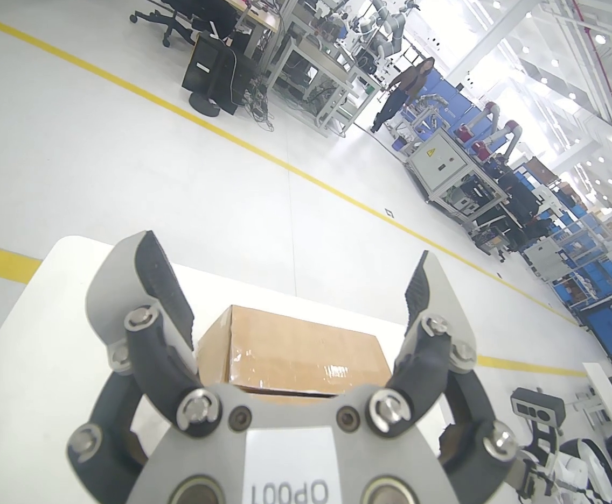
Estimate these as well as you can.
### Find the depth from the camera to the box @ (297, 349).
Around 0.40 m.

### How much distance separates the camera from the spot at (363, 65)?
Depth: 3.40 m.

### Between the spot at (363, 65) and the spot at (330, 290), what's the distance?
Looks like 3.35 m.

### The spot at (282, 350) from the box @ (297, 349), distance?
Roughly 0.03 m.

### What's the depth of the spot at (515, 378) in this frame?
Approximately 2.59 m.

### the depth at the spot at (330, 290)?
The depth is 1.74 m.

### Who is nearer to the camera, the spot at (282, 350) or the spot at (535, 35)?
Should be the spot at (282, 350).

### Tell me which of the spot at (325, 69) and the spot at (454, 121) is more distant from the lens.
The spot at (454, 121) is farther.

